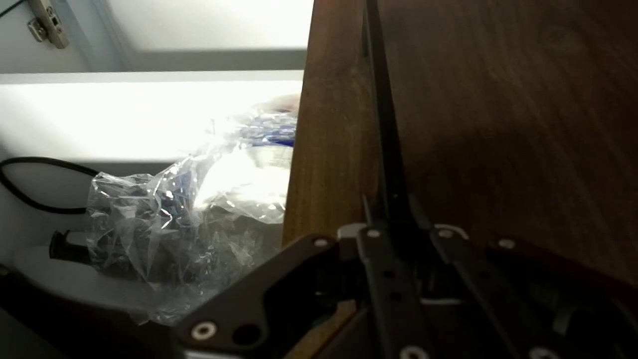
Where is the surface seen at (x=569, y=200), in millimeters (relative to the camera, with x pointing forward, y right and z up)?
(188, 127, -10)

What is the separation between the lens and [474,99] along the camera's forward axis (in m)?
0.25

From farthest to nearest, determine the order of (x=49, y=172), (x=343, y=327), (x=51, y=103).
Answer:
(x=49, y=172), (x=51, y=103), (x=343, y=327)

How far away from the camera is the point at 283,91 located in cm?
32.1

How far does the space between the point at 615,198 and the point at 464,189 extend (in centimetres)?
7.5

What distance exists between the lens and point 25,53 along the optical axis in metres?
0.46

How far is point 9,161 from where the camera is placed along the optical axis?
40.9 cm

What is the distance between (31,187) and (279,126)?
0.36 meters

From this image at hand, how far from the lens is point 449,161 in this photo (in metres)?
0.21

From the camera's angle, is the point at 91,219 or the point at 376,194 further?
the point at 91,219

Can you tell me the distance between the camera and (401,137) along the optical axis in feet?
0.74

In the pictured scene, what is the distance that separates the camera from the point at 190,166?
0.871ft

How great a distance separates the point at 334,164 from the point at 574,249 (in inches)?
4.81

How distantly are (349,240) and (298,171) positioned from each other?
0.257ft

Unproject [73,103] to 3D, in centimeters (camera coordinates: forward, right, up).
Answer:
(35.1, -23.8, 7.4)

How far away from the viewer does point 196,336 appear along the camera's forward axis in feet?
0.27

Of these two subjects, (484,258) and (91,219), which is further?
(91,219)

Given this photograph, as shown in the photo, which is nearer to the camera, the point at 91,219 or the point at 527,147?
the point at 527,147

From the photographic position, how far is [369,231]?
12.9 cm

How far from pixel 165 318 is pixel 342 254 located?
23.5 cm

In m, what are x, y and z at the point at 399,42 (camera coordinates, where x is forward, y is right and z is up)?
(0.304, 0.065, 0.115)

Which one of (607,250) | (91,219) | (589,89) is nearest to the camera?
(607,250)

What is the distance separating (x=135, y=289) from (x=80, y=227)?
160 mm
